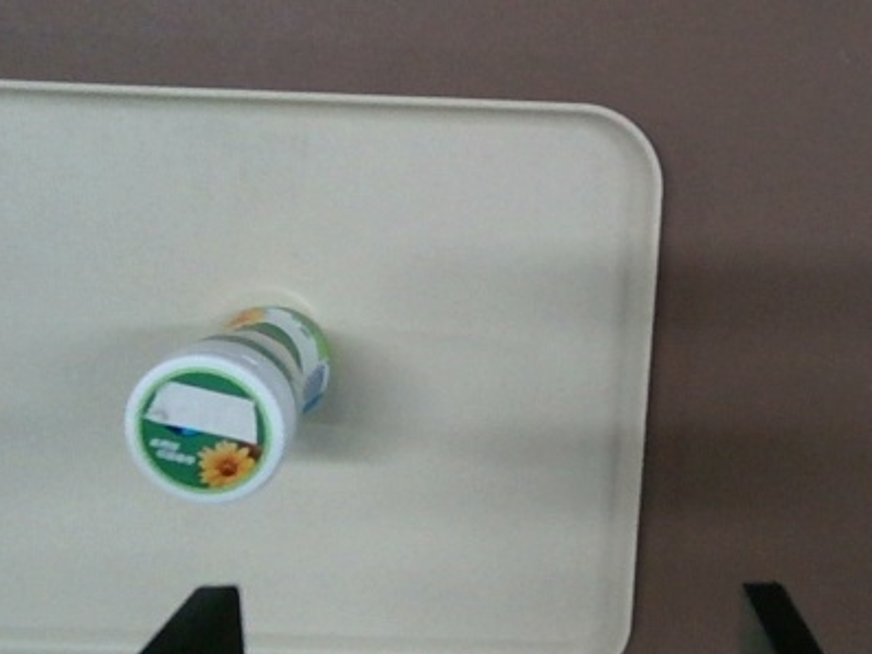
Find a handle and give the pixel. I don't see a handle.
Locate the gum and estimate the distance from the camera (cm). (x=211, y=420), 28.2 cm
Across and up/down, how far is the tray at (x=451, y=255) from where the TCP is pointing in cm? Roughly 3.2 cm to the left and 4.5 cm up.
